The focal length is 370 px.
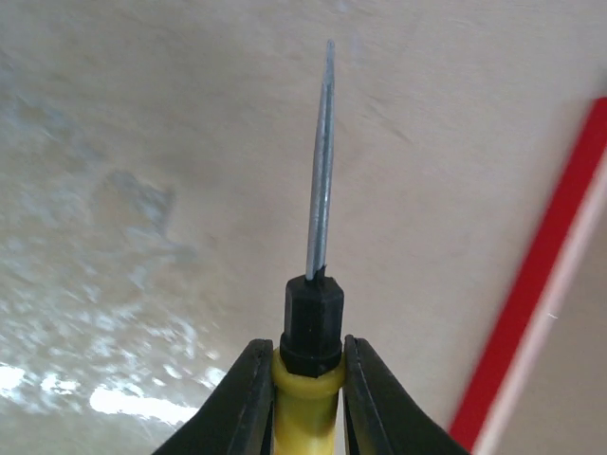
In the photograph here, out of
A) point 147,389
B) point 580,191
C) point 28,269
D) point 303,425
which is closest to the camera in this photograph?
point 303,425

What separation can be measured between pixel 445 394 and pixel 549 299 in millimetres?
86

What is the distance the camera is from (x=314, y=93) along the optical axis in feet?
0.482

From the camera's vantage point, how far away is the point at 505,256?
0.214m

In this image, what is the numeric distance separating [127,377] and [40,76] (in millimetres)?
107

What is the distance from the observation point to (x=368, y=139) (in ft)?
0.529

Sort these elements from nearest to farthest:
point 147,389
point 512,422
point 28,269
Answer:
point 28,269
point 147,389
point 512,422

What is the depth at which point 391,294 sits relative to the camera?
7.24 inches

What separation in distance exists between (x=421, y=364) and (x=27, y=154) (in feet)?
0.657

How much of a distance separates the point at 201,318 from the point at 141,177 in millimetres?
59

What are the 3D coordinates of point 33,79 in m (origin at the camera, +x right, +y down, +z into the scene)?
(-0.081, -0.045, 0.110)

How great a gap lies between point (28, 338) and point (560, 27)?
0.280 meters

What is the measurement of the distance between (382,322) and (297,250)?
63 mm

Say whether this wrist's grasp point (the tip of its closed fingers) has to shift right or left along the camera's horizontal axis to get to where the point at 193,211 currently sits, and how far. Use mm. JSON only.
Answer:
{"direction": "left", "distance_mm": 43}

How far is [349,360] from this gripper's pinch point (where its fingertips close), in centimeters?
1.8

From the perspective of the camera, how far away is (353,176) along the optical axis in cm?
16.2

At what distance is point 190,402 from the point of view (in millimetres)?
151

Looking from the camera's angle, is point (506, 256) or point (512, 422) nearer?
point (506, 256)

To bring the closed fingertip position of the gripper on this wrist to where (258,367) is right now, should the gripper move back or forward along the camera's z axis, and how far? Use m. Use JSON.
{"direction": "back", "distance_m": 0.020}

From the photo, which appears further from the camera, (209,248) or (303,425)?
(209,248)

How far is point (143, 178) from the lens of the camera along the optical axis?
5.03 inches

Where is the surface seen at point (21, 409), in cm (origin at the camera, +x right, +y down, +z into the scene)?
(-9.7, 6.2, 12.6)

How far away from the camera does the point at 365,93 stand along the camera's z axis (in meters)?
0.156

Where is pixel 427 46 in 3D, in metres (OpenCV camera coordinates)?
(0.055, -0.081, 0.164)

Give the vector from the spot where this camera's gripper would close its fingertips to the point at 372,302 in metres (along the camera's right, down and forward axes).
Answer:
(0.031, 0.002, 0.085)

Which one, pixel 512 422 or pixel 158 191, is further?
pixel 512 422

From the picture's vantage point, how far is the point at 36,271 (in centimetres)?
12.0
